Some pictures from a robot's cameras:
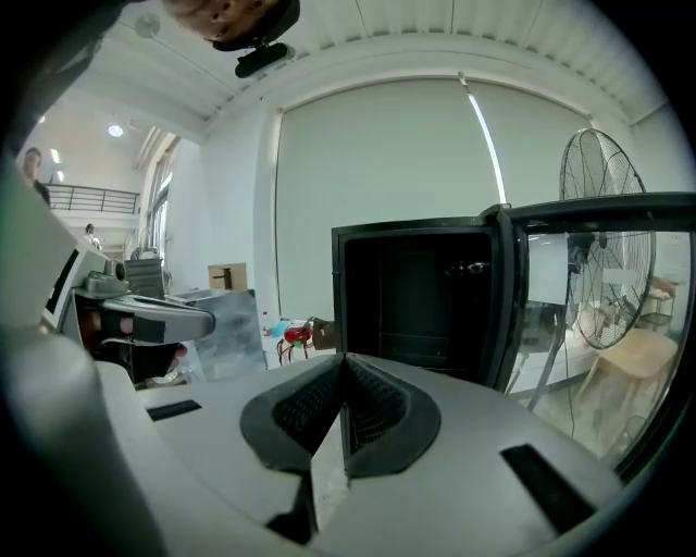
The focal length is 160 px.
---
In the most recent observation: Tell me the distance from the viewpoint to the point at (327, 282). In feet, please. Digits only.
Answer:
4.2
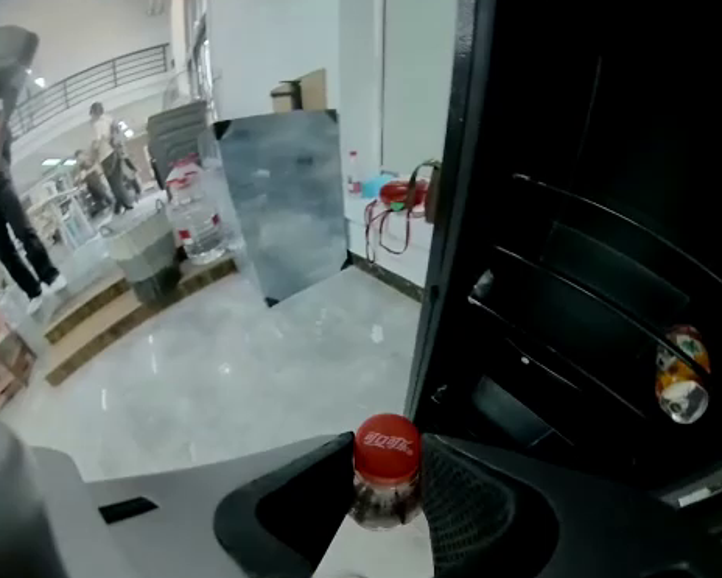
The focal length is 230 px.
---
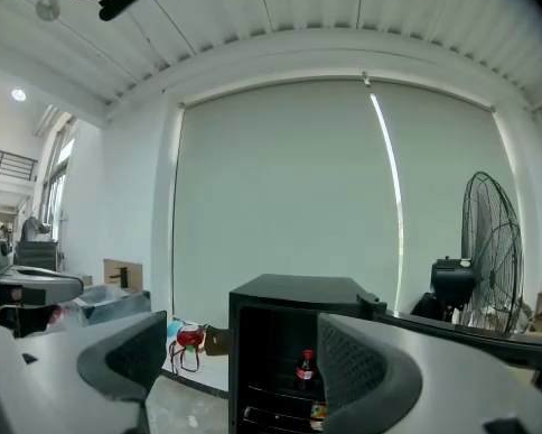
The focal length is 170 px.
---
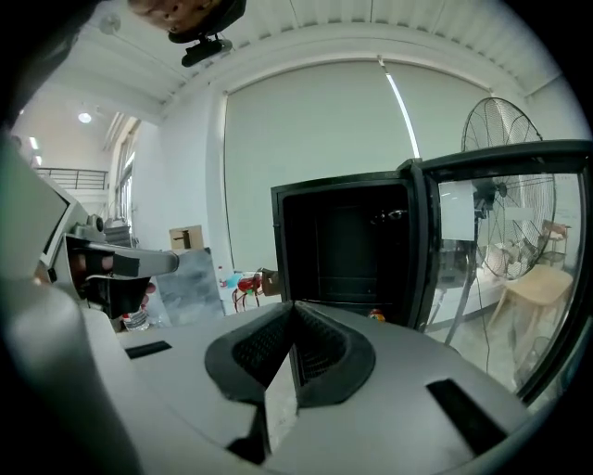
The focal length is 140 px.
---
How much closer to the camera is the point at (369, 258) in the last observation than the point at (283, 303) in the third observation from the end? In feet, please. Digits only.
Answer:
2.1
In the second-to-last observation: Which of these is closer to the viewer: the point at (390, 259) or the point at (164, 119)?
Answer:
point at (390, 259)
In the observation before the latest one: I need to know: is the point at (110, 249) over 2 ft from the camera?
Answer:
Yep.
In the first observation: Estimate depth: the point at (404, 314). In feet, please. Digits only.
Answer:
2.1
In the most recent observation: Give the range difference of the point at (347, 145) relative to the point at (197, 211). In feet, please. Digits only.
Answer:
-0.6
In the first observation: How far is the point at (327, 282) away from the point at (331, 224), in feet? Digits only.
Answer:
1.5
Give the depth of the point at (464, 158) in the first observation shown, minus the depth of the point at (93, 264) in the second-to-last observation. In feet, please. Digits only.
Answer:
-1.1
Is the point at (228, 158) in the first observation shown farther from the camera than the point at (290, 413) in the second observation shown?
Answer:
Yep.
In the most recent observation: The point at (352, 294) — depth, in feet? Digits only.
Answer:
2.2
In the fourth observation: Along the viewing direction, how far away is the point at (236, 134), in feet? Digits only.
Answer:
4.0
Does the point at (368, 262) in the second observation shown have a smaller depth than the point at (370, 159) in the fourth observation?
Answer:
Nope.
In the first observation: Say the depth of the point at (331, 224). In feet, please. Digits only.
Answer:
4.0
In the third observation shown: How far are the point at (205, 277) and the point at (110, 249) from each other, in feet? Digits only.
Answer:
3.4
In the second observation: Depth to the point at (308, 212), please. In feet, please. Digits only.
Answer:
3.8
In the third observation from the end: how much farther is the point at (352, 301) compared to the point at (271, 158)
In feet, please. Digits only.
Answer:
1.0
